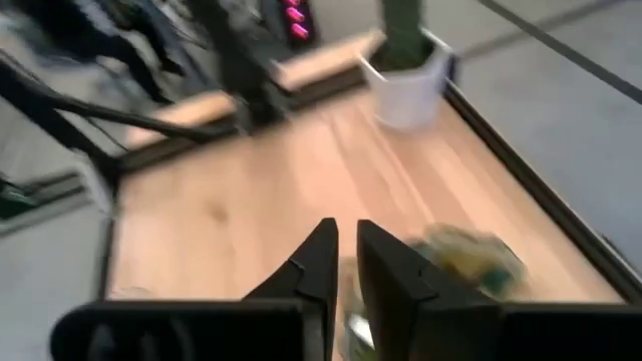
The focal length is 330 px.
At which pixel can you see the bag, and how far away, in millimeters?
(463, 257), 366 millimeters

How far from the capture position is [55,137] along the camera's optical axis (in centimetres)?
61.5

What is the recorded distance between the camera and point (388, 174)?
0.58 metres

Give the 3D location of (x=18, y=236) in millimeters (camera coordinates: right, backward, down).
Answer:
(-1825, -1955, 350)

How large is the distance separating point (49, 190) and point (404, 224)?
787 millimetres

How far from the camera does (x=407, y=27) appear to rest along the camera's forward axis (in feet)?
1.60

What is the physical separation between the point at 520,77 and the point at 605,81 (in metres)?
0.38

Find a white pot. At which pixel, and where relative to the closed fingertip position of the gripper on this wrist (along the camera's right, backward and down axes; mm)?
(406, 72), offset (136, -437, -197)

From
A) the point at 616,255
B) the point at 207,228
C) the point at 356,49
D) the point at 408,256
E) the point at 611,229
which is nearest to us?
the point at 408,256

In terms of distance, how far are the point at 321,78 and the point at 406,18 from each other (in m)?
0.31

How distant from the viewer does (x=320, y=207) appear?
1.876 feet

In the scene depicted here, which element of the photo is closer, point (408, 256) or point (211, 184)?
point (408, 256)

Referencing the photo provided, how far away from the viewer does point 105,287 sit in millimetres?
576

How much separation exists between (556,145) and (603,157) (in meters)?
0.18

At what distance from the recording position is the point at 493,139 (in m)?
0.56

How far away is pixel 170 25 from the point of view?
67.28 inches

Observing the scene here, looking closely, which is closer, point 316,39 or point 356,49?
point 356,49

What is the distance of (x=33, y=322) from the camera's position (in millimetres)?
1578

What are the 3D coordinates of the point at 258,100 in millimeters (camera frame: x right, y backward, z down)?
(-131, -692, -166)
